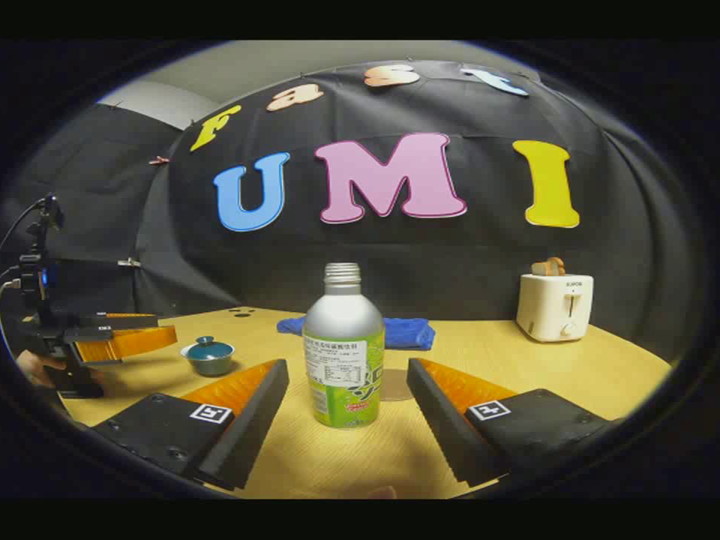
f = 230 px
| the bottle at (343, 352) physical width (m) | 0.068 |
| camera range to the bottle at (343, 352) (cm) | 17.2 |
